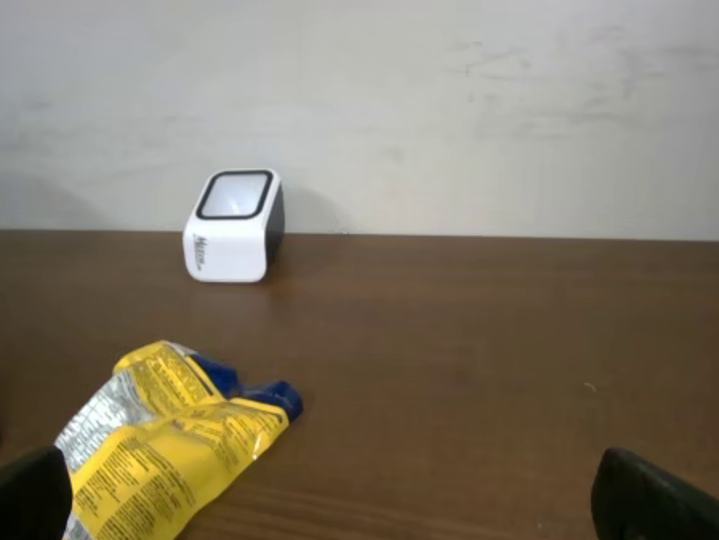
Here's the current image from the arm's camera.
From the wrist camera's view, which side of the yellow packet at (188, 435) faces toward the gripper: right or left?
right
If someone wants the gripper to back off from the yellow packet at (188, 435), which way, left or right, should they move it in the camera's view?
right
